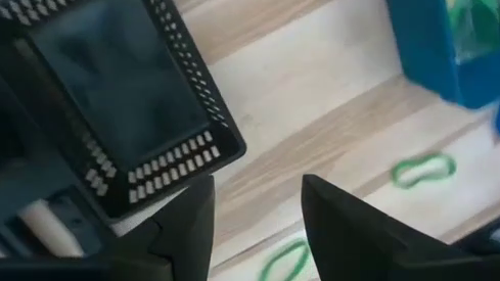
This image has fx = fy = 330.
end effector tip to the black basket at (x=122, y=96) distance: 18.4 cm.
